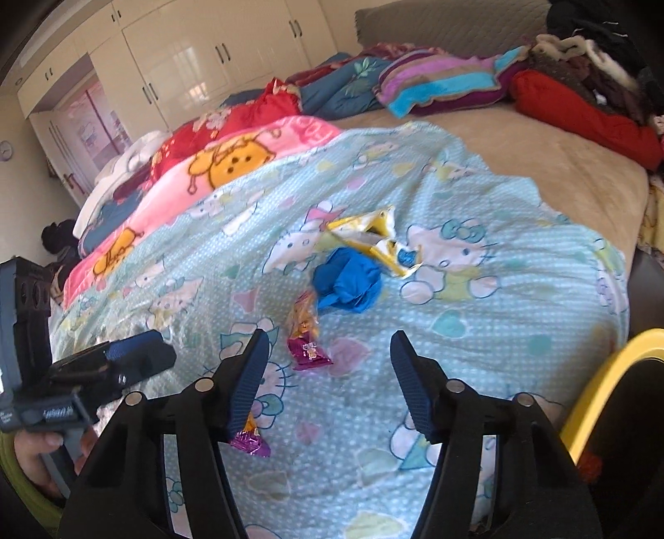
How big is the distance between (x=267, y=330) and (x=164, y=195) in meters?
0.471

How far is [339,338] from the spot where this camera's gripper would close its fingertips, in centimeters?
7.4

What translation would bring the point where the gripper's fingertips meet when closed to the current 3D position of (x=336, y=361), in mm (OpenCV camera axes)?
(4, 32, 59)

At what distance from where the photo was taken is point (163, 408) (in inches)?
2.46

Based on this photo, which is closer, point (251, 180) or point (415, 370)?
point (415, 370)

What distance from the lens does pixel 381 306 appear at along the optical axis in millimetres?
210

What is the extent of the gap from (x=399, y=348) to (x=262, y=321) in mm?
165

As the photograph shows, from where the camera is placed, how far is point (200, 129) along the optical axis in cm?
62.8

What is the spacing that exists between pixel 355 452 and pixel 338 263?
0.155 m

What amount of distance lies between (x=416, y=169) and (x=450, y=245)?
0.495 feet

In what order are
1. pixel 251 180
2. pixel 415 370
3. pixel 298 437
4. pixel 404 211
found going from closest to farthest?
1. pixel 415 370
2. pixel 298 437
3. pixel 404 211
4. pixel 251 180

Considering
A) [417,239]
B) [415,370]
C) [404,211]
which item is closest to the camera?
[415,370]

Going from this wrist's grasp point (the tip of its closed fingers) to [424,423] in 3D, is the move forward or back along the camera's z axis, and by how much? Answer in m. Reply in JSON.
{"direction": "back", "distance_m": 0.062}

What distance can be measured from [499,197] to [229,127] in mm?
700

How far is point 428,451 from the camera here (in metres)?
0.123

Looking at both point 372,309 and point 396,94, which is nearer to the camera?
point 372,309

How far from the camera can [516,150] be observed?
329mm

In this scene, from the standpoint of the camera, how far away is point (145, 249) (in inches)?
16.77

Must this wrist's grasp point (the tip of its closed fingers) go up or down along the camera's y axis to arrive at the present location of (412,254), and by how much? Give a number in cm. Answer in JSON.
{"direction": "up", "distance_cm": 5.3}

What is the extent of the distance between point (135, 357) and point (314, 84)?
0.843 meters

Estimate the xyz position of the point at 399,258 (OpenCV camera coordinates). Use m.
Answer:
(0.060, -0.012, 0.215)

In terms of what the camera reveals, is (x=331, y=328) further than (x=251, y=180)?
No

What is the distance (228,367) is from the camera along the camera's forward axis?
0.086 meters

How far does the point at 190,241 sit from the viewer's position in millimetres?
393

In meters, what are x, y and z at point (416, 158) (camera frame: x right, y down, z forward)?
(0.133, -0.176, 0.348)

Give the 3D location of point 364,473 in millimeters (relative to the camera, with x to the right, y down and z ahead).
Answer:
(22, 129, 125)

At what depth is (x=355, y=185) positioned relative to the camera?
1.113 feet
